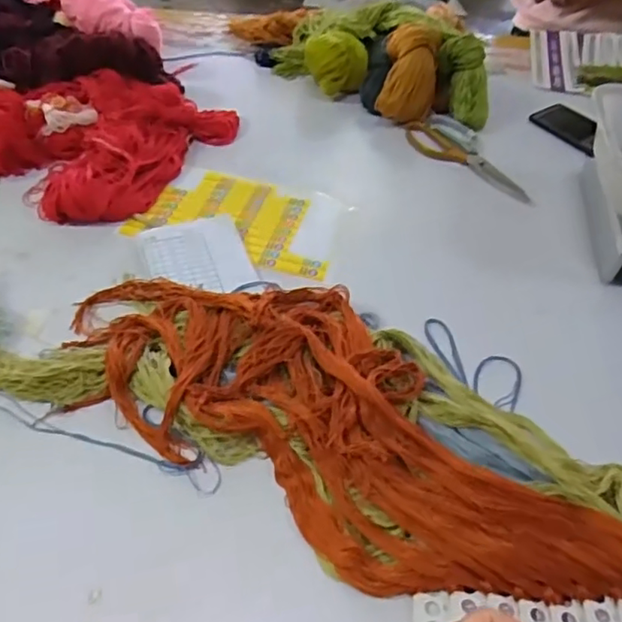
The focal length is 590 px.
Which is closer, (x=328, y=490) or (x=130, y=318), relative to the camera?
(x=328, y=490)

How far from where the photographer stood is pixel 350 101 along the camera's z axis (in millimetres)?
920

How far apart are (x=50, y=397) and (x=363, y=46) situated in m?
0.697

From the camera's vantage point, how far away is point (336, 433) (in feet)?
1.625

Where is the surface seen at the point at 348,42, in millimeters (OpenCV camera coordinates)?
(56, -403, 886)

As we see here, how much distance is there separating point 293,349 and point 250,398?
0.060m

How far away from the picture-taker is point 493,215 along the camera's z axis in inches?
31.02

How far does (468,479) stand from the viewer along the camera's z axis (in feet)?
1.554

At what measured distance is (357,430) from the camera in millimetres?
497

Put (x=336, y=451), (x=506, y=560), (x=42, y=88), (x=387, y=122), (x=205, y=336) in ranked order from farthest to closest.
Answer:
1. (x=387, y=122)
2. (x=42, y=88)
3. (x=205, y=336)
4. (x=336, y=451)
5. (x=506, y=560)

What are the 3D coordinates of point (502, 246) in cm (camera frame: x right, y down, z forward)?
(25.4, -8.6, 78.3)

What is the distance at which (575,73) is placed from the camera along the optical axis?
1.006 meters

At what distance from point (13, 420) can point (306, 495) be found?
268mm

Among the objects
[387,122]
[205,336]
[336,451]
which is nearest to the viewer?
[336,451]

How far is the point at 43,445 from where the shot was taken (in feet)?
1.677

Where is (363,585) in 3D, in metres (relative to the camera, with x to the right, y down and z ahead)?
(0.040, 0.206, 0.444)

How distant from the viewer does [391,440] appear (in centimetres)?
49.7

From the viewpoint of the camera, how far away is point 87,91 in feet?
2.642

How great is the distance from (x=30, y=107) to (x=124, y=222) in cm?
21.4

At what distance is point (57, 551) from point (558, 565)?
1.255 ft

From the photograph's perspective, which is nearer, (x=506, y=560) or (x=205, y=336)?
(x=506, y=560)

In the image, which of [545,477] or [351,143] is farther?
[351,143]

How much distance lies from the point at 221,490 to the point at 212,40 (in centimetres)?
84.5
